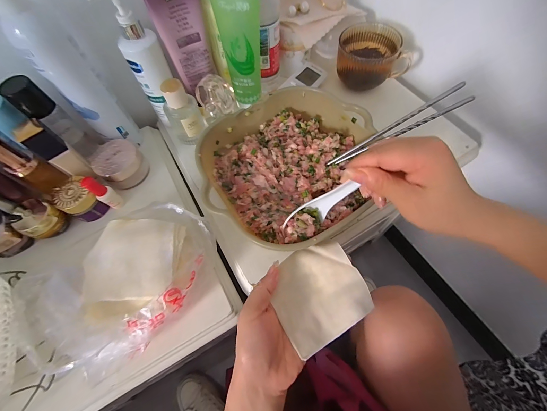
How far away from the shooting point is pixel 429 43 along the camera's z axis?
0.48 metres

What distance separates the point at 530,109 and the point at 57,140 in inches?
27.15

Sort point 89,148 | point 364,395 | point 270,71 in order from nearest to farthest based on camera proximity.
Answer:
point 364,395 → point 89,148 → point 270,71

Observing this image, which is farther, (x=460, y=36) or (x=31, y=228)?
(x=460, y=36)

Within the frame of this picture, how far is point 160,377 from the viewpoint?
59.7 centimetres

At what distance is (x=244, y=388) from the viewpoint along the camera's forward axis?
0.22 m

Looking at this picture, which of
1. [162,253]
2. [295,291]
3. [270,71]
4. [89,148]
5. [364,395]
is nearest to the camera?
[295,291]

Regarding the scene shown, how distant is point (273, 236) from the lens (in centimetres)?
30.9

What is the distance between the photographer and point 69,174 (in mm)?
368

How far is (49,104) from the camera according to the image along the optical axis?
1.078 ft

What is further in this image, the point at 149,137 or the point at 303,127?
the point at 149,137

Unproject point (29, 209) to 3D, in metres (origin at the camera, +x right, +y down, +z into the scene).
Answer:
(-0.349, 0.005, 0.357)

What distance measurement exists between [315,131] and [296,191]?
11.2 cm

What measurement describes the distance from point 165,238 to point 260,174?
0.15m

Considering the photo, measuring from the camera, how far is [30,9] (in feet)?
0.86

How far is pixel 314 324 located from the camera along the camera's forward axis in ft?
0.82

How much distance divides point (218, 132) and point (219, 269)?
19.8 cm

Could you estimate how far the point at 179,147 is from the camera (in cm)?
44.4

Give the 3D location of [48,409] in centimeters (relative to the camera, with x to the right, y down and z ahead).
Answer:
(-25.4, 23.0, 28.1)

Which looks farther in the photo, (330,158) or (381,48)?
(381,48)

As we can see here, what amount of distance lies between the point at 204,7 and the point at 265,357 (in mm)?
441

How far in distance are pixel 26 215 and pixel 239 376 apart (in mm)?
373

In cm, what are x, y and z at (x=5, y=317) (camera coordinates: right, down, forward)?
(-29.0, 12.1, 27.0)
